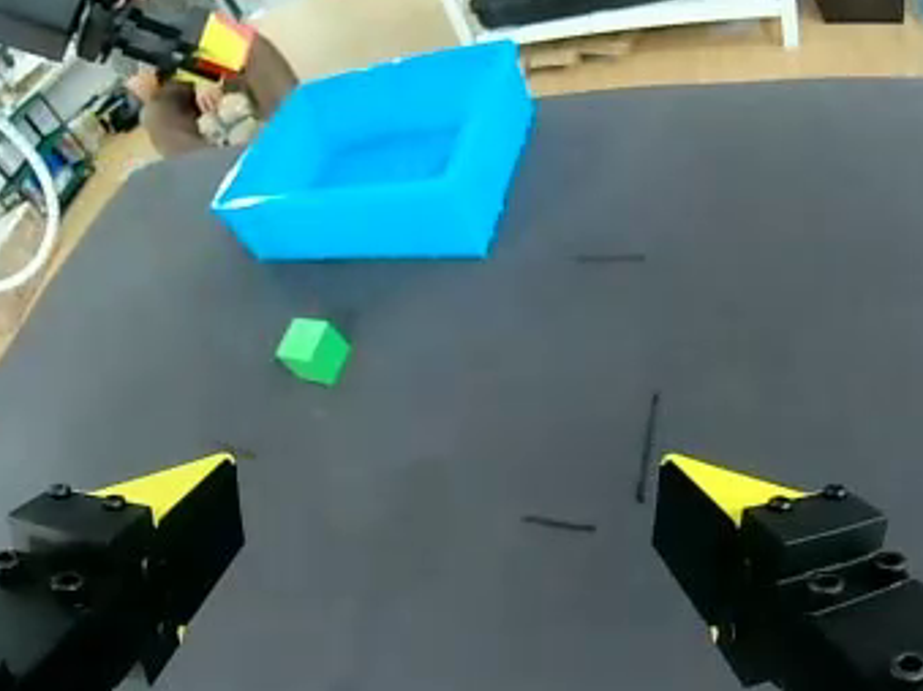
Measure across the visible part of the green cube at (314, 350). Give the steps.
Real span ≈ 4.5 cm
Edge pixels: (284, 335), (345, 365)
Apparent span = √((345 − 284)² + (365 − 335)²) = 68 px
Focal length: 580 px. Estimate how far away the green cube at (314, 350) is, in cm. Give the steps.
Distance from the camera = focal length × real span / apparent span = 580 × 4.5 / 68 = 38.4 cm
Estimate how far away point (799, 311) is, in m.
0.27
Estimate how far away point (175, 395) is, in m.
0.41
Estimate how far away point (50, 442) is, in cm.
44.0
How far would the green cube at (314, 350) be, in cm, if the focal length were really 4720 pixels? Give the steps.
Distance from the camera = focal length × real span / apparent span = 4720 × 4.5 / 68 = 312.4 cm
